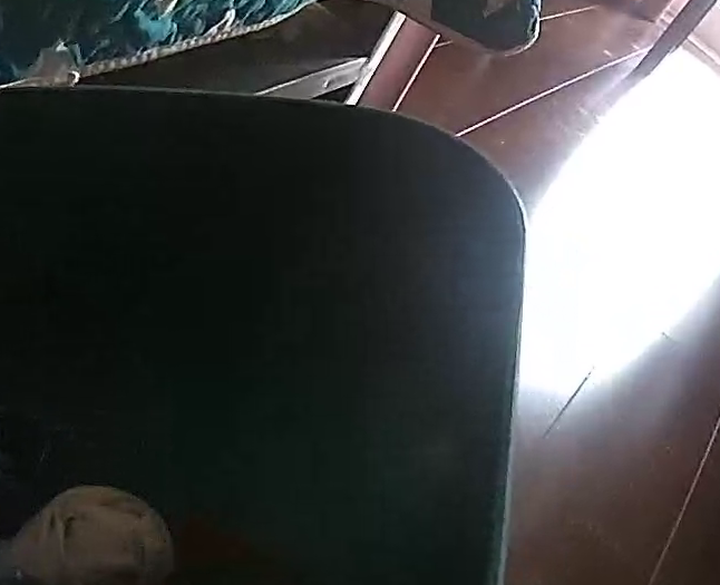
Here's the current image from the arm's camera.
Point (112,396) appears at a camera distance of 10 inches.
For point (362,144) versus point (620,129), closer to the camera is point (362,144).
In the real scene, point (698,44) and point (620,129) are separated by 26 inches, point to point.
